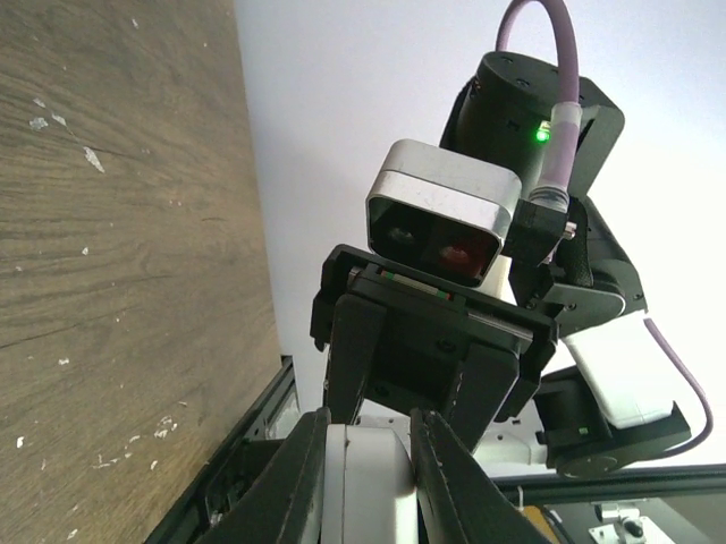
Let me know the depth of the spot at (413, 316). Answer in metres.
0.172 metres

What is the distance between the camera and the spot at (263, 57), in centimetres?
75.3 centimetres

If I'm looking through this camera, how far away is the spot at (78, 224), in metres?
0.305 metres

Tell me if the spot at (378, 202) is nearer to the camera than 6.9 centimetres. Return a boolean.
false

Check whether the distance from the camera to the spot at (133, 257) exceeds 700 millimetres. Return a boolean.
false

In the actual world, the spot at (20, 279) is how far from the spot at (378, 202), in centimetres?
23.7 centimetres

